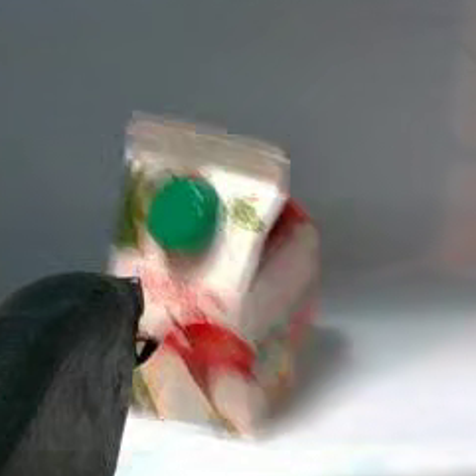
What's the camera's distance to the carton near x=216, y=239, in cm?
It's roughly 29.9 centimetres from the lens.
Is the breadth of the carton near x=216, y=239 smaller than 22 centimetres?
yep
